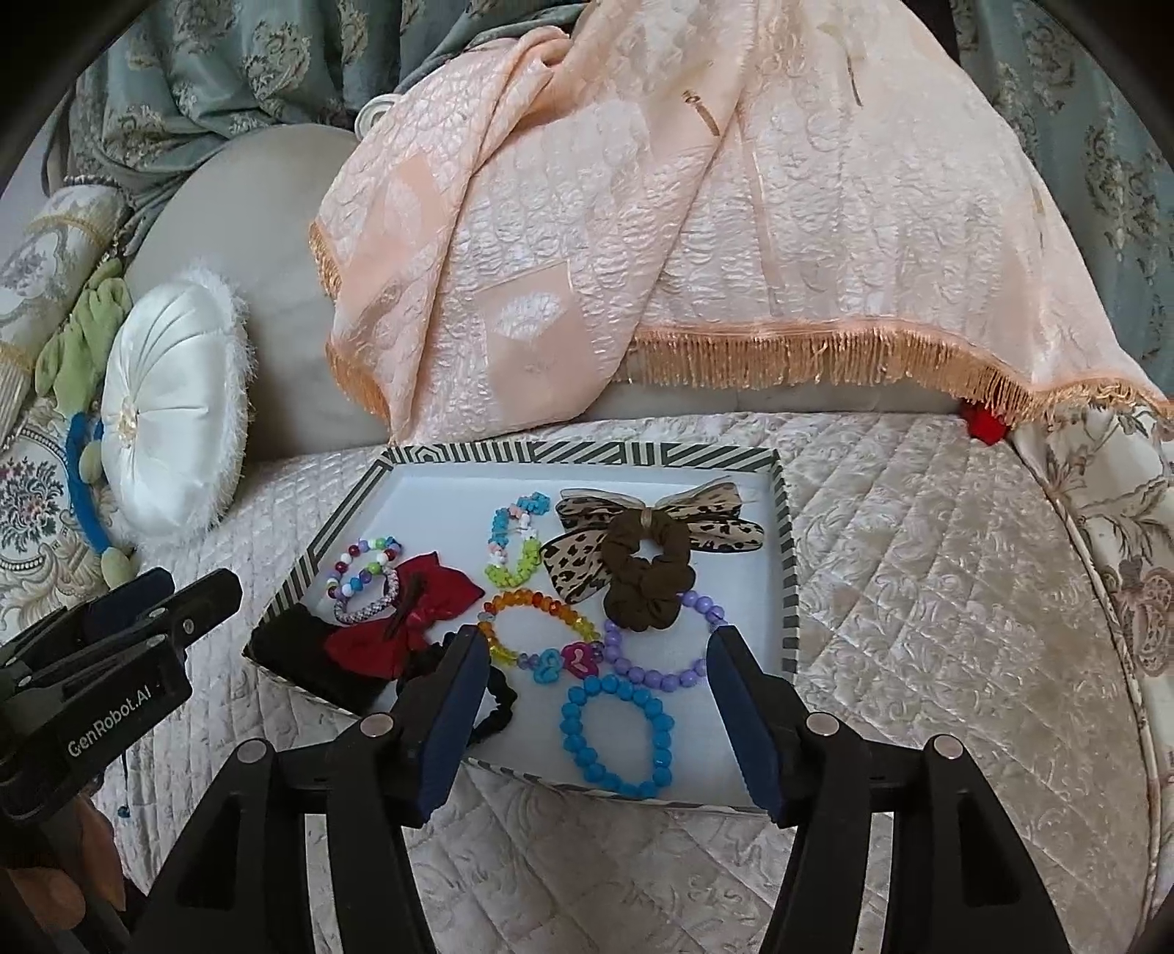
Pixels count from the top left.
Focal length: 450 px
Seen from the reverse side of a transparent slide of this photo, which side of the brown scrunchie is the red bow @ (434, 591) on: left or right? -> Right
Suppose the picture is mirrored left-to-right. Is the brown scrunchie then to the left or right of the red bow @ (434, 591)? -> Left
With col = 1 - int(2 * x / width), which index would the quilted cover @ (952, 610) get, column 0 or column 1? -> Column 0
